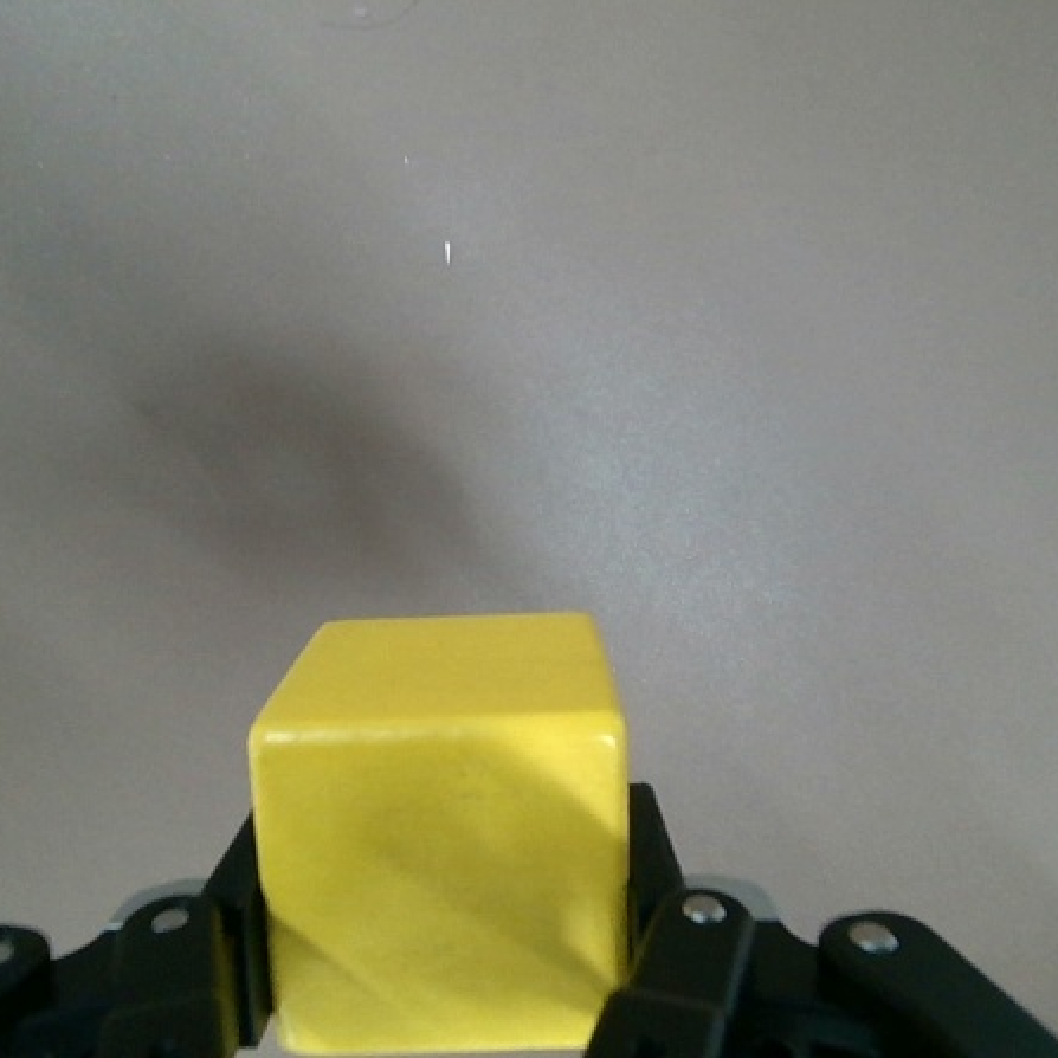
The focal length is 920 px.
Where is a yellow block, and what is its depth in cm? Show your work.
Pixel: (443, 772)
Edge pixels: (259, 841), (626, 828)
Size in the image = sqrt((626 - 259)^2 + (841 - 828)^2) = 367 px
Physical size ≈ 4.8 cm
Distance = focal length * physical size / size in the image = 920 * 4.8 / 367 = 12.0 cm
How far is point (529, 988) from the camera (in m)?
0.121
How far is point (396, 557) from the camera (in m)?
0.293
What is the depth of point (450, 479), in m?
0.292
